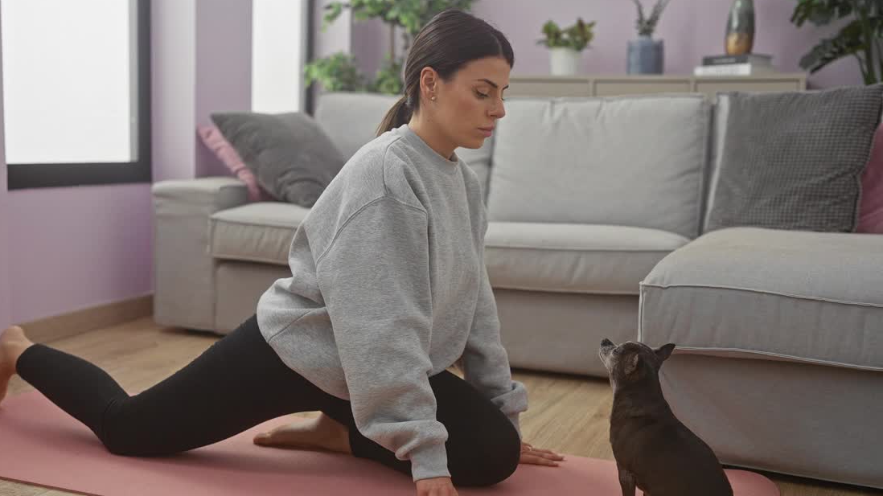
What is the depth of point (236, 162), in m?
3.65
